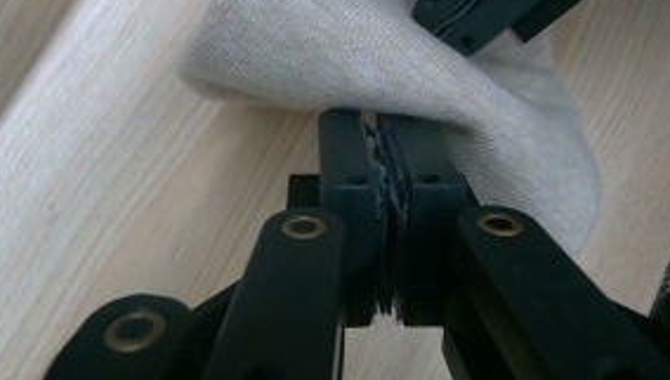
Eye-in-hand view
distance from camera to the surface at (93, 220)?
approx. 4.9 in

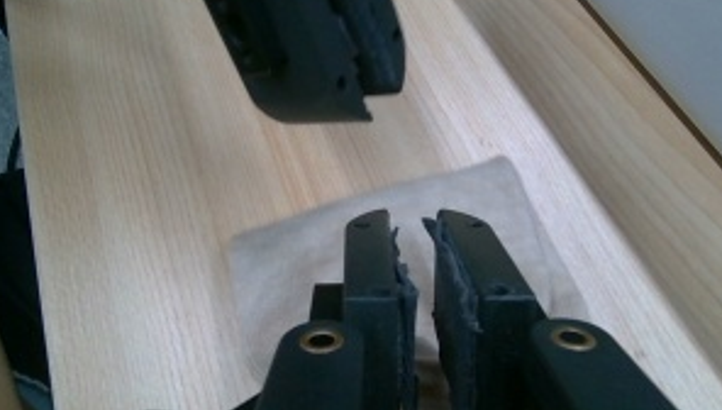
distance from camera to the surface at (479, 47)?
approx. 8.0 in

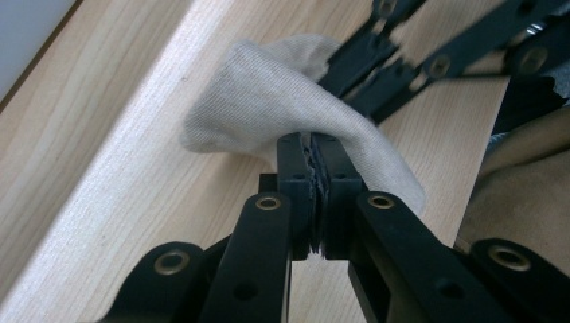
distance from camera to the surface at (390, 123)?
approx. 6.1 in

